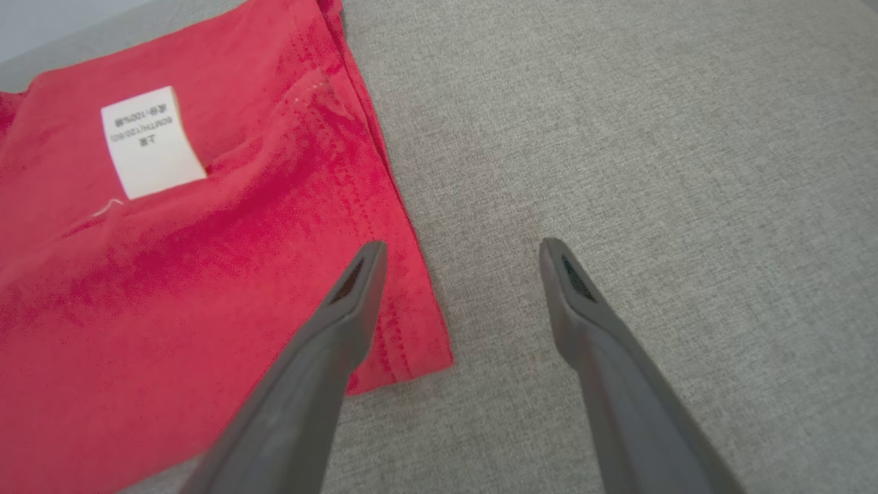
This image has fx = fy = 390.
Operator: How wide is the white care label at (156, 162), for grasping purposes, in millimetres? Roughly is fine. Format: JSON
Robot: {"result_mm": 25}
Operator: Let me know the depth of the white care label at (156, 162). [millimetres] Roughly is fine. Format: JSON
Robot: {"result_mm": 130}
